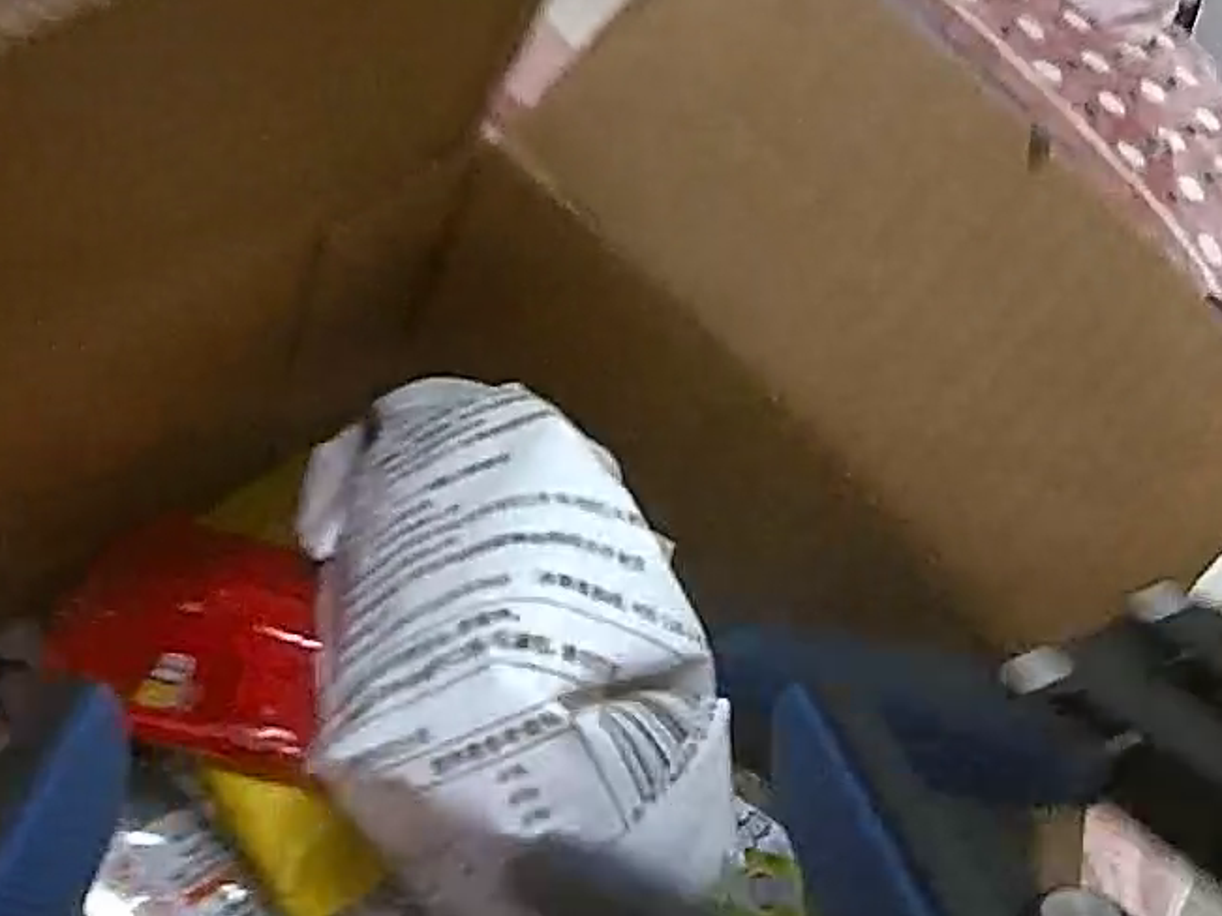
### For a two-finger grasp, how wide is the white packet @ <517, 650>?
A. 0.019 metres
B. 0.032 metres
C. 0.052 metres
C

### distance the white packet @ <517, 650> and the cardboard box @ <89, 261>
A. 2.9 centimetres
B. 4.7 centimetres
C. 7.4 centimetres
C

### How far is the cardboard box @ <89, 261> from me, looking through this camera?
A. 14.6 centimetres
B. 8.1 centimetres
A

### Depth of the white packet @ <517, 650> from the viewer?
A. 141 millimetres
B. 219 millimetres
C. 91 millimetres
A

